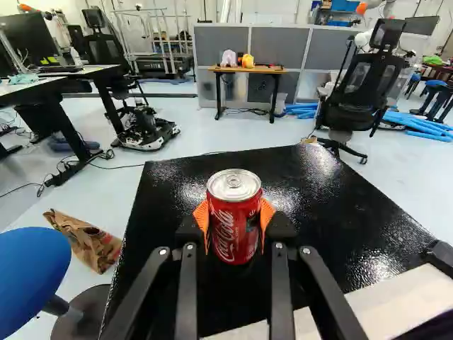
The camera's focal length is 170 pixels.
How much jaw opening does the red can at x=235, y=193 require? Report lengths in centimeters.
4.8 cm
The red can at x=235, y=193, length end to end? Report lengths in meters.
0.112 m
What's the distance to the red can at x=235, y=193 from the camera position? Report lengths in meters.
0.159 m
